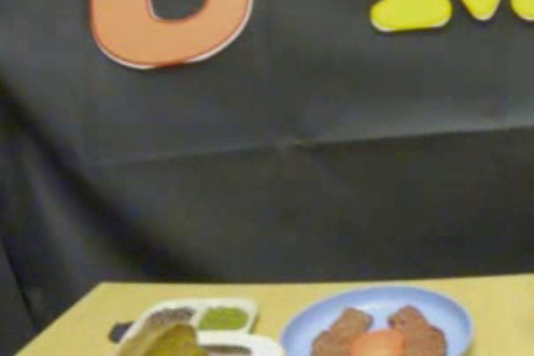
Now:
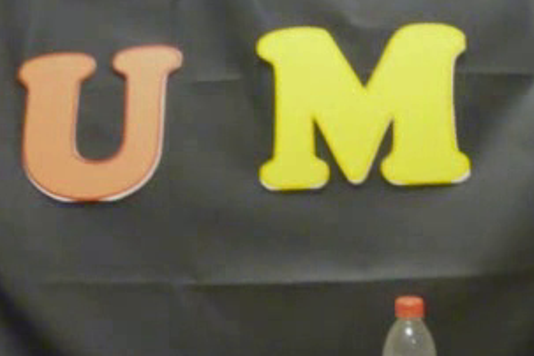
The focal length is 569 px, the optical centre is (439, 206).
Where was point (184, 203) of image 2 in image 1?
[284, 55]
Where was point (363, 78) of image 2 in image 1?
out of view
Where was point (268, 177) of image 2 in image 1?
[381, 17]
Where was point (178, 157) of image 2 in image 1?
[274, 5]
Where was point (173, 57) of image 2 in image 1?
out of view
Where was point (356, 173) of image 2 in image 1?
[483, 9]
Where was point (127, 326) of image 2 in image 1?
[229, 202]
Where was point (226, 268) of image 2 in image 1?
[341, 126]
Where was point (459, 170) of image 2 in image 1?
out of view
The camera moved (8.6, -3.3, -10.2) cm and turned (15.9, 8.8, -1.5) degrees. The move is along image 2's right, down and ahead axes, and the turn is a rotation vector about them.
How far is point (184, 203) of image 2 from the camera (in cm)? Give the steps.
Same point in image 1: (284, 55)
Lens distortion: too large to triangulate
Estimated depth ≈ 86.7 cm
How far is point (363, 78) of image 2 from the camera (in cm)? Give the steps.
Same point in image 1: out of view, so can't triangulate
Estimated depth ≈ 92.2 cm
